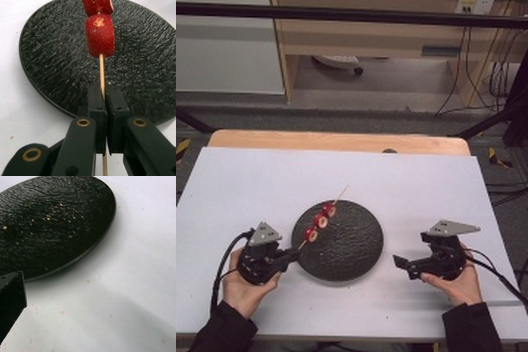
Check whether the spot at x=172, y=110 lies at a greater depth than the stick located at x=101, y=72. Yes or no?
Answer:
yes
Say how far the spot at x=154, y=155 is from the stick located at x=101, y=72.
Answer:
approximately 6.7 centimeters
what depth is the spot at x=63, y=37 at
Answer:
approximately 19.8 centimeters
